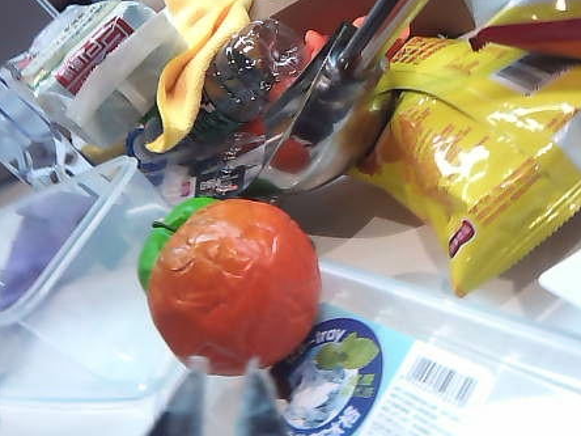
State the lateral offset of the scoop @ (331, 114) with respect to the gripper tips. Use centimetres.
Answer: right: 3.3cm
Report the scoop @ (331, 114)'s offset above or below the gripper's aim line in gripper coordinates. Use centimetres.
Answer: down: 6.4cm
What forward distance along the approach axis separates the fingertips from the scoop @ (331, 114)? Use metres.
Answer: 0.212m
